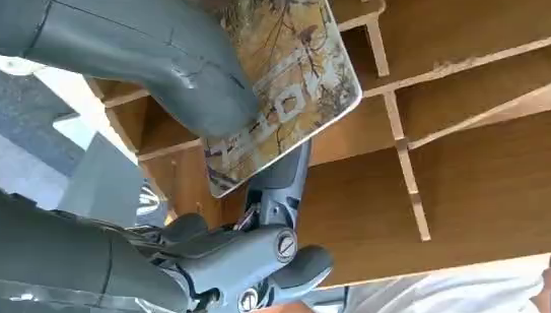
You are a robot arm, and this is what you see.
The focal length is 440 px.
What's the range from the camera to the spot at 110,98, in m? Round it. About 0.16 m
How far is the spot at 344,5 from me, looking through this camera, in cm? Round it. About 14 cm
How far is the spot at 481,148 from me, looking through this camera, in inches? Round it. About 8 in
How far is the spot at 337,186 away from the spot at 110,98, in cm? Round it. About 11 cm
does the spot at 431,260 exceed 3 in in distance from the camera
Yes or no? Yes
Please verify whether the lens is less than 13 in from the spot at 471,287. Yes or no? No
